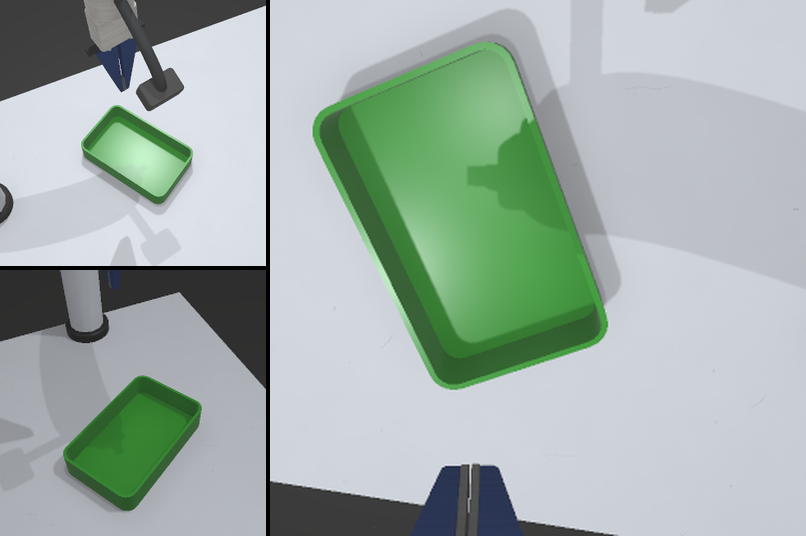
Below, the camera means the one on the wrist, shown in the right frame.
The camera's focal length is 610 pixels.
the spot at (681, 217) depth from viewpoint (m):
0.425
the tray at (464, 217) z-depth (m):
0.419
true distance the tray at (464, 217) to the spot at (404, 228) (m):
0.043
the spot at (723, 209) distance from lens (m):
0.424
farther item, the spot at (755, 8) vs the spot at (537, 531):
spot at (537, 531)
